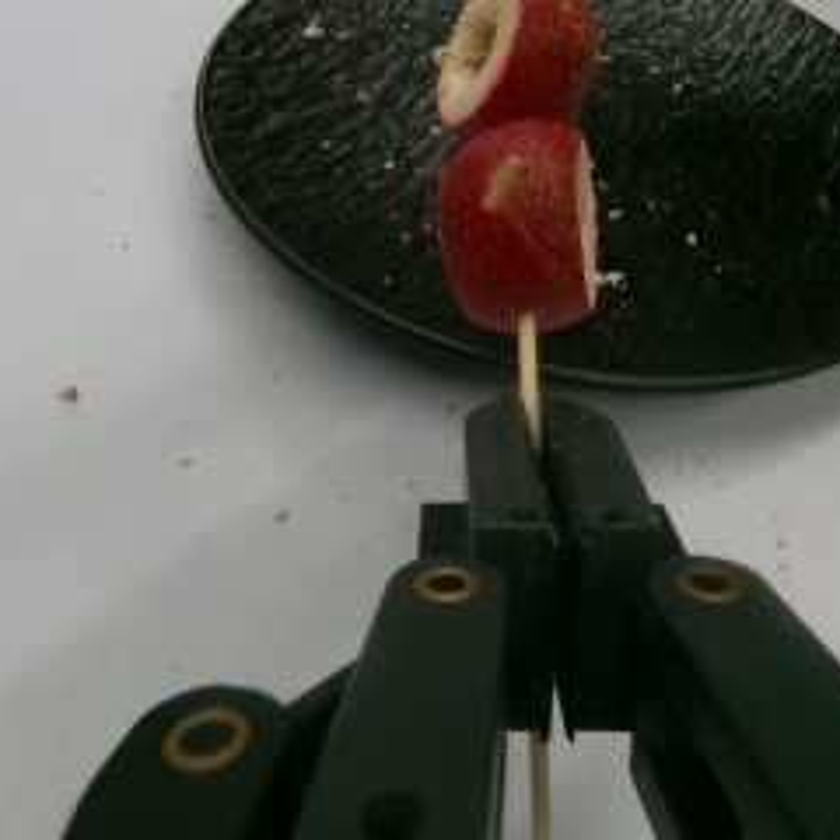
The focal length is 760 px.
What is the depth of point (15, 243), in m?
0.190
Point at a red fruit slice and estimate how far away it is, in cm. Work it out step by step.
Position in the image: (519, 232)
Edge pixels: (510, 125), (524, 313)
Apparent size = sqrt((524 - 510)^2 + (313 - 125)^2) = 189 px
Actual size: about 2.2 cm
Depth = focal length * actual size / apparent size = 760 * 2.2 / 189 = 8.8 cm
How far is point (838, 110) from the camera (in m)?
0.231
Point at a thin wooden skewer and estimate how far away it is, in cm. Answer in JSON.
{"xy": [530, 320], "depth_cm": 9.5}
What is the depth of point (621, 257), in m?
0.193
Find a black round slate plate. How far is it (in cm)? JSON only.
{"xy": [778, 176], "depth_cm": 21.9}
